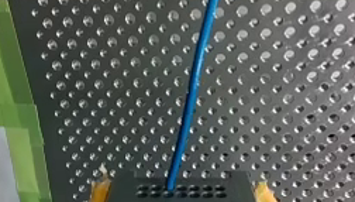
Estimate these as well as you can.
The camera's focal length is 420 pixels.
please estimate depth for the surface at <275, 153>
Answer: approx. 412 mm
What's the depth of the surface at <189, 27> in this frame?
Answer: approx. 384 mm
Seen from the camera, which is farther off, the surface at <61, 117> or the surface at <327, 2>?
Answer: the surface at <61, 117>
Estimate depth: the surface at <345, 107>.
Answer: approx. 389 mm
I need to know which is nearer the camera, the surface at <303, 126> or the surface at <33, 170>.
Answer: the surface at <303, 126>
